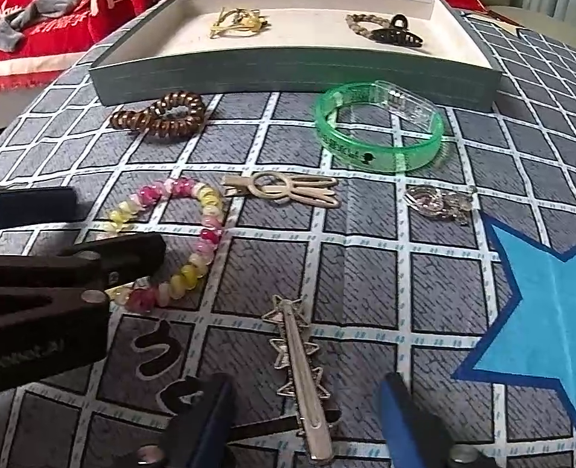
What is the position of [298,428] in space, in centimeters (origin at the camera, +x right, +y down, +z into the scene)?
(0.3, 6.5, 11.2)

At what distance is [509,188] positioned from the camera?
0.181 metres

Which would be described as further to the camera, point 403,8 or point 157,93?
point 403,8

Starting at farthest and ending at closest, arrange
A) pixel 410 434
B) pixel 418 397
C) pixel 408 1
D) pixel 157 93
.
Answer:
pixel 408 1, pixel 157 93, pixel 418 397, pixel 410 434

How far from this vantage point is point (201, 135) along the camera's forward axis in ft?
0.704

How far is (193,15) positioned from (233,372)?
41.0 centimetres

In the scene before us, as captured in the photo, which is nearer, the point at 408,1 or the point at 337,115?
the point at 337,115

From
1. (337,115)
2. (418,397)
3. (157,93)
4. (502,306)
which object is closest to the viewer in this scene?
(418,397)

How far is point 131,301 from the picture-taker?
142 mm

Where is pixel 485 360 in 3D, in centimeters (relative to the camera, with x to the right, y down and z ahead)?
(7.6, 4.7, 12.2)

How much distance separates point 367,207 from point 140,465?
0.142 meters

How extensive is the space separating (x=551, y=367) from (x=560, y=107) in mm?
250

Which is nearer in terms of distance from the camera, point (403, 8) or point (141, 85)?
point (141, 85)

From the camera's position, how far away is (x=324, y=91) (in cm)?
23.9

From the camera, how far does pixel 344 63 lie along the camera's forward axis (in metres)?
0.218

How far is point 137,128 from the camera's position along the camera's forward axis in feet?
0.679

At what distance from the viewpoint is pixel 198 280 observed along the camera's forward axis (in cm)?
14.9

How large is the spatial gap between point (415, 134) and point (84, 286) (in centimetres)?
19.1

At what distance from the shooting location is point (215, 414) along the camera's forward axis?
3.62 inches

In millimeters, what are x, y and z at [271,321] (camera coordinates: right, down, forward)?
(-6, 33, 138)

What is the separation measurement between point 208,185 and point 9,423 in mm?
148

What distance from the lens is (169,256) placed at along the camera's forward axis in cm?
15.9

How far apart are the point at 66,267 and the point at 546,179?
0.247m
